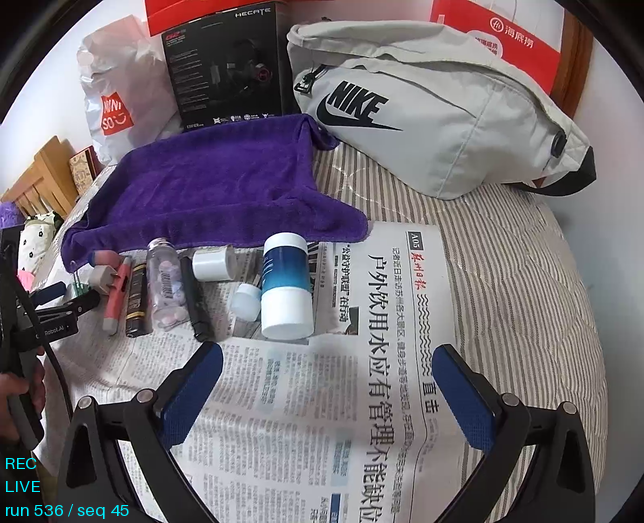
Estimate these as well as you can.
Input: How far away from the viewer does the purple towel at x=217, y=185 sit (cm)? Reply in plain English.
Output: The camera sees the purple towel at x=217, y=185 at a depth of 26.9 cm.
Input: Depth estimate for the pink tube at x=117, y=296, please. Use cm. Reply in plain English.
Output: From where the picture was taken, the pink tube at x=117, y=296 is about 18.2 cm away.
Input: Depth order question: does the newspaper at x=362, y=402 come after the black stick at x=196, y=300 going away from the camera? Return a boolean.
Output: False
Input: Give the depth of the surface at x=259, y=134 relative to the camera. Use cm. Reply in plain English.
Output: The surface at x=259, y=134 has a depth from the camera of 31.7 cm.
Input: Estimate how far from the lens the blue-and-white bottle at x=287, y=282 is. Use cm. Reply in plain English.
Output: From the viewpoint of this photo, the blue-and-white bottle at x=287, y=282 is 16.6 cm away.
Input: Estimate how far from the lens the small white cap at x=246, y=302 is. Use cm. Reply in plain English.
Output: From the lens, the small white cap at x=246, y=302 is about 17.4 cm away.
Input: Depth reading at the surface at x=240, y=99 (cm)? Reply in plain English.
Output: Looking through the camera, the surface at x=240, y=99 is about 33.2 cm away.
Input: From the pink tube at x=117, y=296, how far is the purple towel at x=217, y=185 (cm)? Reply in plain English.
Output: In the real scene, the pink tube at x=117, y=296 and the purple towel at x=217, y=185 are separated by 17.5 cm, point to point.
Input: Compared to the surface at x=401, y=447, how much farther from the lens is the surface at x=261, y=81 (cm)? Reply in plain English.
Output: The front-to-back separation from the surface at x=401, y=447 back to the surface at x=261, y=81 is 17.8 cm.
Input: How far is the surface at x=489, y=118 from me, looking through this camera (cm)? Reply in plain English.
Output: The depth of the surface at x=489, y=118 is 15.6 cm.
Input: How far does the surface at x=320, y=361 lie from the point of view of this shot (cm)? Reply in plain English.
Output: The distance from the camera to the surface at x=320, y=361 is 16.8 cm.
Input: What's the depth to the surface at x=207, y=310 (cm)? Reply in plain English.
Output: The surface at x=207, y=310 has a depth from the camera of 18.7 cm.
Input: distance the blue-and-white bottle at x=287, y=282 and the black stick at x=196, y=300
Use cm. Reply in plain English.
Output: The estimated distance from the black stick at x=196, y=300 to the blue-and-white bottle at x=287, y=282 is 7.7 cm.
